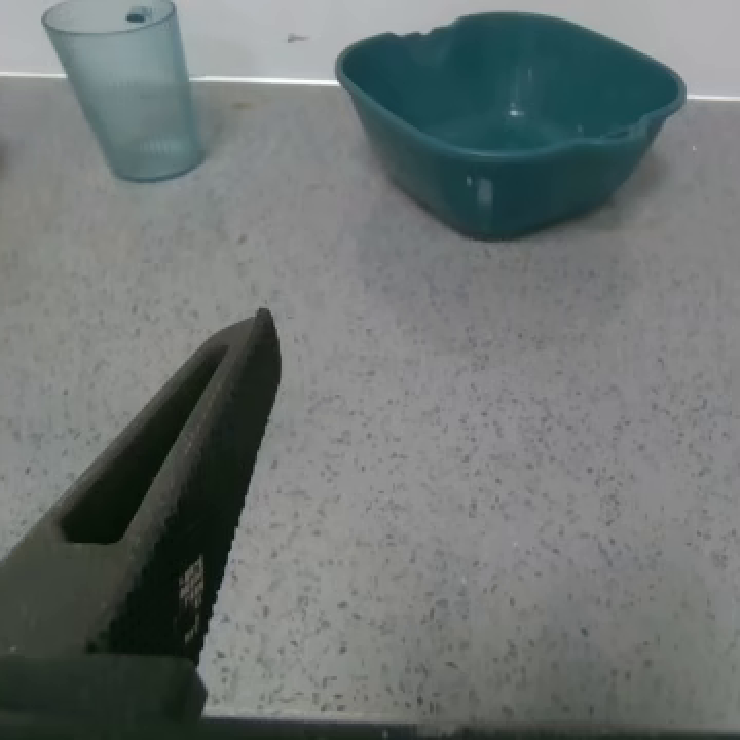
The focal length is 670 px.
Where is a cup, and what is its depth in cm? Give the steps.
Location: (114, 38)
Edge pixels: (76, 97), (187, 76)
Span in pixels = √((187 - 76)² + (97 - 76)²) = 113 px
True span ≈ 7.4 cm
Distance = focal length · true span / span in pixels = 670 · 7.4 / 113 = 43.9 cm
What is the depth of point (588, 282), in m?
0.429
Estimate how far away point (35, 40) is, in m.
0.599
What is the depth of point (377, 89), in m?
0.503
